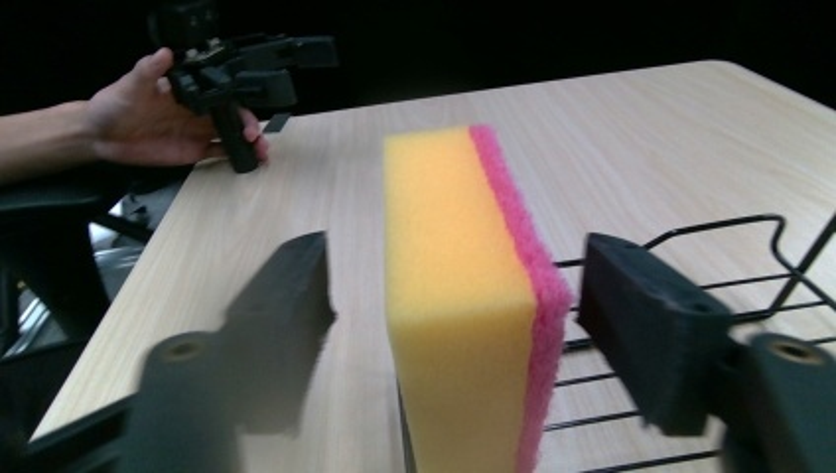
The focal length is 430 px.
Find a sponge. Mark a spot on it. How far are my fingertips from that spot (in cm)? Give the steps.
Where the fingertips would meet: pixel (451, 260), depth ≈ 11.2 cm
Sponge: pixel (478, 288), depth ≈ 7.2 cm
Ahead = object depth - fingertip depth = 7.2 - 11.2 = -4.0 cm
Right of the fingertips ≈ 0.1 cm
Down from the fingertips ≈ 0.2 cm
Straight-line distance = √(ahead² + right² + down²) = √((-4.0)² + 0.1² + 0.2²) = 4.0 cm
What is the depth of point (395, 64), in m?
0.614
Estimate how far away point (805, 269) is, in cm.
19.8
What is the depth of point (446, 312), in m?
0.070
